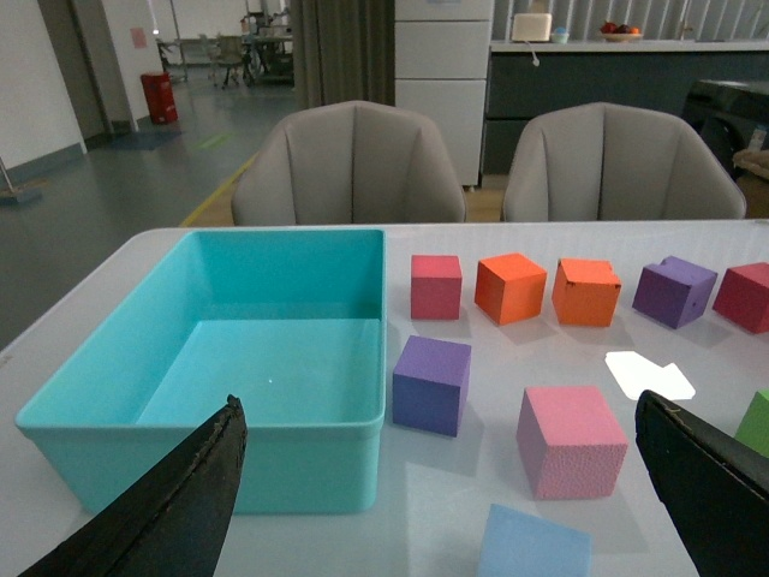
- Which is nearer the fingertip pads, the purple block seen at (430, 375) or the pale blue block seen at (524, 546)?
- the pale blue block
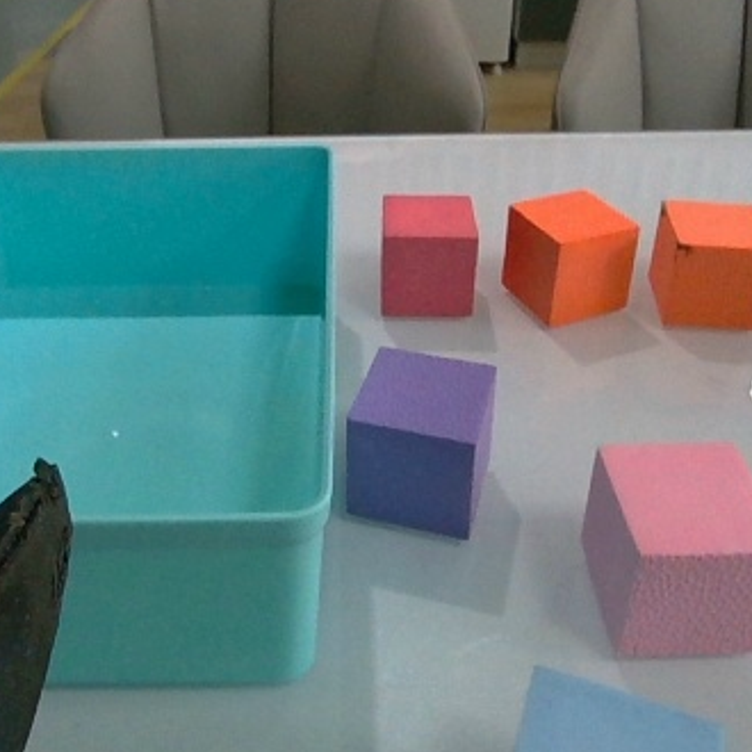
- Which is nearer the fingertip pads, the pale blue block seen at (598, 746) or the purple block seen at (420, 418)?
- the pale blue block
